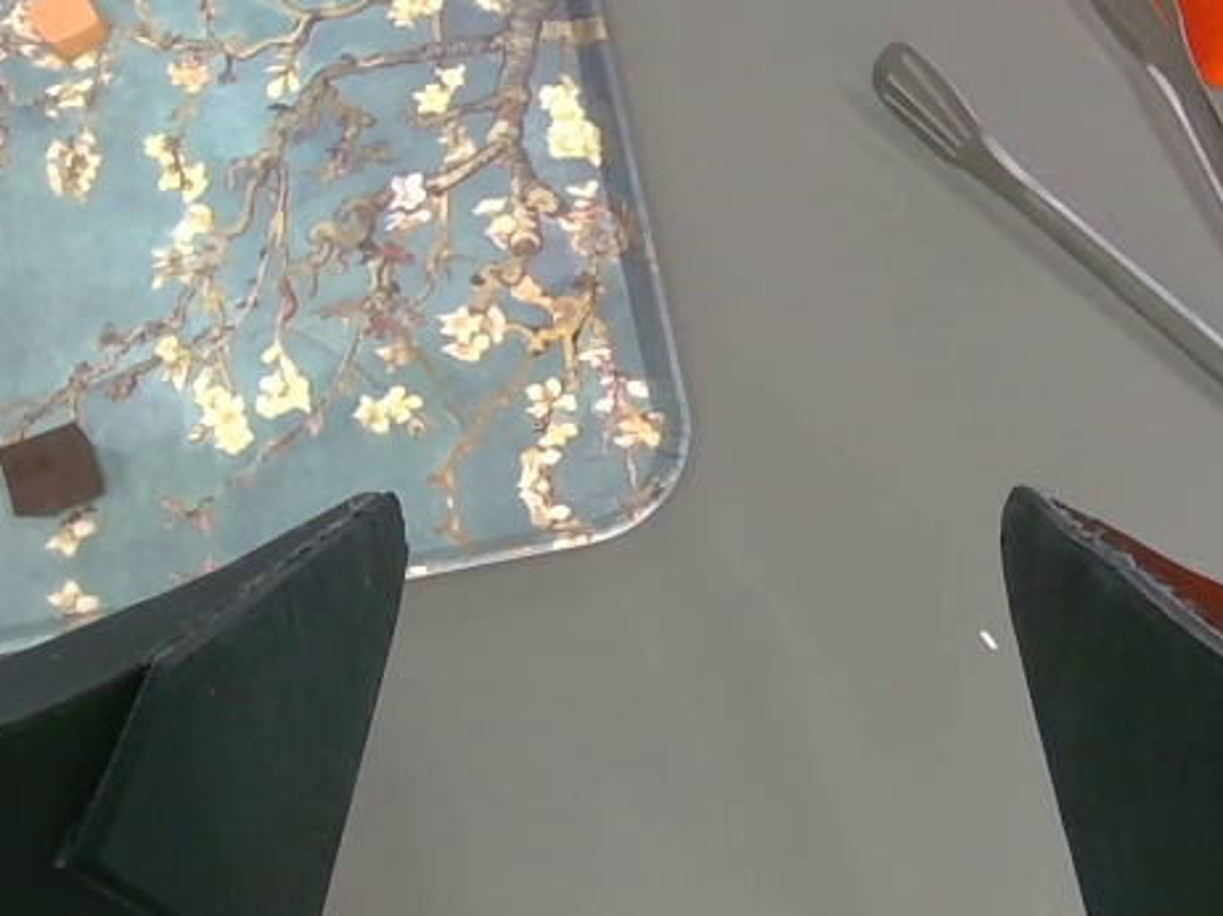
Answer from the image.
will need to grip the dark brown cube @ (54, 475), how wide is it
Roughly is fine. Tell me briefly.
Best guess: 3 centimeters.
Report the depth value at the dark brown cube @ (54, 475). Roughly is fine. Tell me briefly.
Roughly 35 centimeters from the viewpoint.
